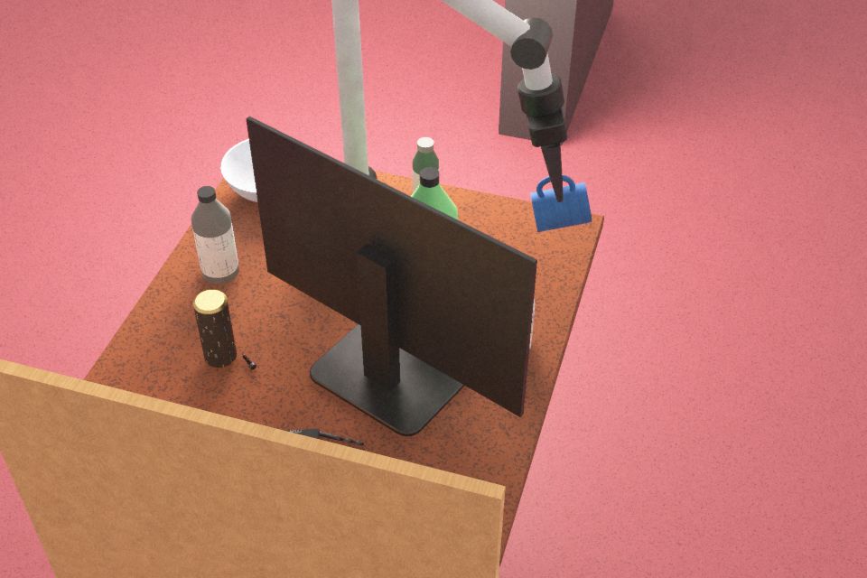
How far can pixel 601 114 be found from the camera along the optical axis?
11.248ft

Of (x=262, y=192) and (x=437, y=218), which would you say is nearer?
(x=437, y=218)

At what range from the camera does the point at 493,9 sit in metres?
1.684

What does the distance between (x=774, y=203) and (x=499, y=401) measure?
68.48 inches

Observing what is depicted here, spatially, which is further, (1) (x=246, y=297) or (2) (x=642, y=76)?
(2) (x=642, y=76)

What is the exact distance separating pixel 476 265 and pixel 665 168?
1858 millimetres

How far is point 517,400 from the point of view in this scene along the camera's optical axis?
1.637m

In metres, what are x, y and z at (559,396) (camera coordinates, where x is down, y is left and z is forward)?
(0.252, -0.294, 2.641)

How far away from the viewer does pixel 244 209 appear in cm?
212.3

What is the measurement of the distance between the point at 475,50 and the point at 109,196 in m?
1.272

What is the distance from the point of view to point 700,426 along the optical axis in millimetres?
2579

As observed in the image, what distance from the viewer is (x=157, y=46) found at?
368.9cm

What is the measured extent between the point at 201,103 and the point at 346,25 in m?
1.816

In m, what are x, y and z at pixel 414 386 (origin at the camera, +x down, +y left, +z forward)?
(0.156, 0.031, 1.803)

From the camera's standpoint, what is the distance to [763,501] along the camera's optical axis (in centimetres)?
243.4

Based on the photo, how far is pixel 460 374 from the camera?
1692mm

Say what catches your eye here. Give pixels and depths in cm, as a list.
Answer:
- bottle (214, 238): 190.8 cm
- monitor (394, 286): 165.1 cm

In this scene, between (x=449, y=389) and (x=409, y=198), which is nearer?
(x=409, y=198)
